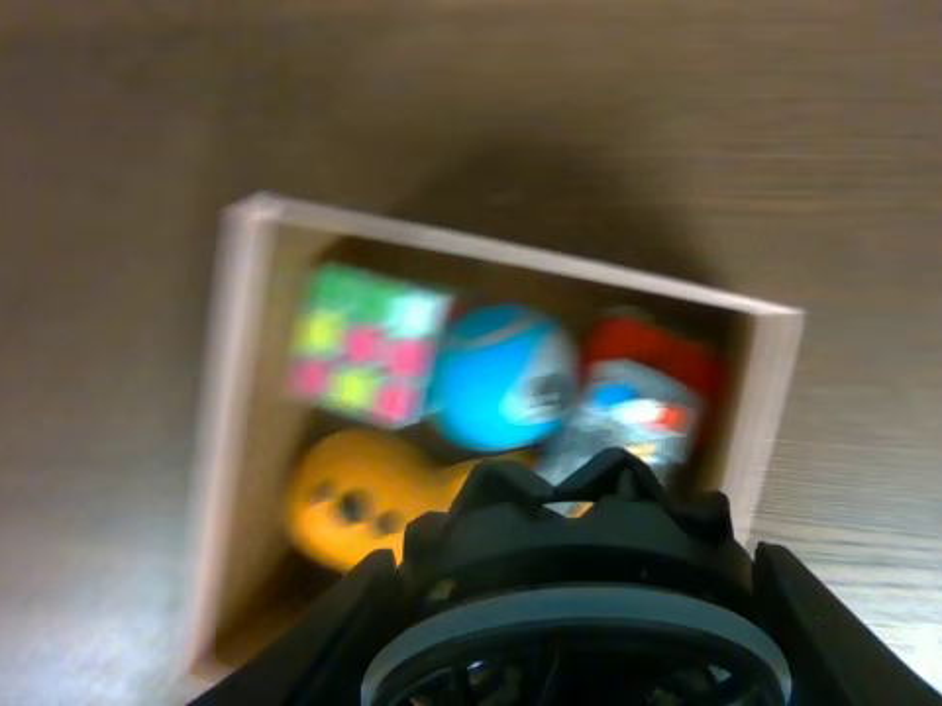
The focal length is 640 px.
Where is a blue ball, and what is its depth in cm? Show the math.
Position in the image: (507, 365)
Edges: (434, 378), (575, 378)
Span in the image = 575 - 434 = 141 px
True span ~ 5.6 cm
Distance from the camera = focal length * true span / span in the image = 640 * 5.6 / 141 = 25.4 cm
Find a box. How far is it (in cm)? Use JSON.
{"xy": [258, 581], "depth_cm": 28.3}
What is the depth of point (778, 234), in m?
0.29
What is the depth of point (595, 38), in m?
0.30
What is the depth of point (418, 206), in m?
0.32
